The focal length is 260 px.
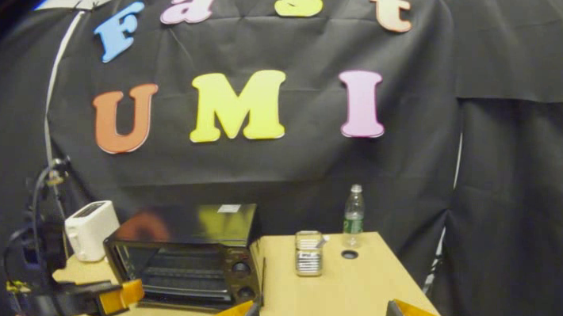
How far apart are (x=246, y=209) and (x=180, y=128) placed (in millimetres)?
523

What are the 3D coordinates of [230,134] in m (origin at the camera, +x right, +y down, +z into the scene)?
(-0.192, -0.105, 0.944)

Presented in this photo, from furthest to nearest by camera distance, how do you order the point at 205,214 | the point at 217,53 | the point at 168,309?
the point at 217,53 → the point at 205,214 → the point at 168,309

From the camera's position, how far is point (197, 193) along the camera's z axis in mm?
943

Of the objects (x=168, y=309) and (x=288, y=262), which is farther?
(x=288, y=262)

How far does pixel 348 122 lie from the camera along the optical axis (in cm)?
94.4

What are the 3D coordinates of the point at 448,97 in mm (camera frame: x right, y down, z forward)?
(717, -355, 941)

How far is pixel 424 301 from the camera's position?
1.331ft

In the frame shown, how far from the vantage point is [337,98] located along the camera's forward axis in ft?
3.098

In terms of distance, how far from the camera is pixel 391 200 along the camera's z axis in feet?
3.172

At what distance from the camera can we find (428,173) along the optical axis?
37.48 inches

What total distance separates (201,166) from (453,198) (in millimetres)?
1093

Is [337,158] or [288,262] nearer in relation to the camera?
[288,262]

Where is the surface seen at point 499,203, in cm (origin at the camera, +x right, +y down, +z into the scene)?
(79.0, 14.1, 66.5)

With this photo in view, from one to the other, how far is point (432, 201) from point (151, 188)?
1195 mm

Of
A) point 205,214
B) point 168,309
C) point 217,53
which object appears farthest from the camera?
point 217,53

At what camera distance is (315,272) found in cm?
56.1

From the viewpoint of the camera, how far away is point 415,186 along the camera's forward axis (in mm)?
956

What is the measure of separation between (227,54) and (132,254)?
2.750 ft

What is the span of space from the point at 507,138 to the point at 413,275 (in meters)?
0.874

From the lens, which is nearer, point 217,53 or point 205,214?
point 205,214

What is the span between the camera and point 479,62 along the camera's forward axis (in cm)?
76.4

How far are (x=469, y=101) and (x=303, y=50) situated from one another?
746 millimetres
